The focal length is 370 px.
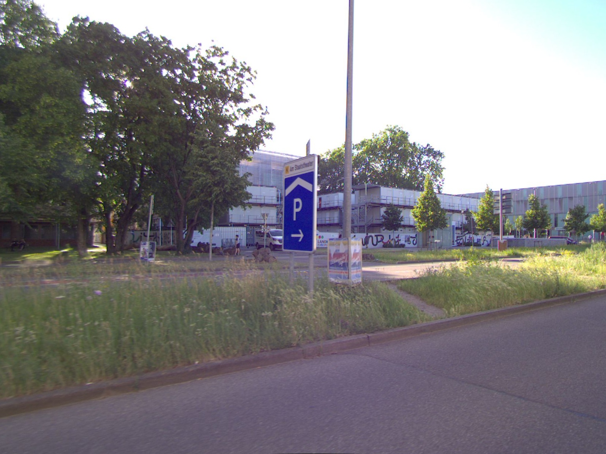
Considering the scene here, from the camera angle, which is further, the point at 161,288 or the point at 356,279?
the point at 356,279

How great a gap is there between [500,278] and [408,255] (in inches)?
604

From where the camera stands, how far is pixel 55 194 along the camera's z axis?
74.5 ft

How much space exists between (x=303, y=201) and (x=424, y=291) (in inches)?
148

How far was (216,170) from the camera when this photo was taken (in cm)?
2003

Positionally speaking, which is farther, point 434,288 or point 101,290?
point 434,288

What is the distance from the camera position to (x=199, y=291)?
6.19 meters

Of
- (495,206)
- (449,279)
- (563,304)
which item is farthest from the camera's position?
(495,206)

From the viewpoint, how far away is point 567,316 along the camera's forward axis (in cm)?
623

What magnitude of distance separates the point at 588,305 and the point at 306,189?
5.97 meters

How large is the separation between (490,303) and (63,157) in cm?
2383

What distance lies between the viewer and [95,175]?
21981 millimetres

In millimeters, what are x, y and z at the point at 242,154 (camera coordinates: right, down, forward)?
(-3906, -4542, 24607)

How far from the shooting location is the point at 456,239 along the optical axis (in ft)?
192

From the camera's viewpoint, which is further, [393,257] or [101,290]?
[393,257]

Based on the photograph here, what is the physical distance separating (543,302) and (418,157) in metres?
67.4

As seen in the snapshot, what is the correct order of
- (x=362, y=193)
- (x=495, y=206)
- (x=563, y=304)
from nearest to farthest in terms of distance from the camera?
(x=563, y=304) < (x=495, y=206) < (x=362, y=193)

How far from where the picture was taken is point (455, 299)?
691cm

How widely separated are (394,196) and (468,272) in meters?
49.1

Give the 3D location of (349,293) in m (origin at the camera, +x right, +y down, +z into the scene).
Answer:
(0.82, 1.10, 6.45)

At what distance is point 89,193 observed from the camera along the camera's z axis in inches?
918

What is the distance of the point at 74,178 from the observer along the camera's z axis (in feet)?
66.9

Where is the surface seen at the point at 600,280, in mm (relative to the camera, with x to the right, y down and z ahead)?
(7832, 1338, 9462)
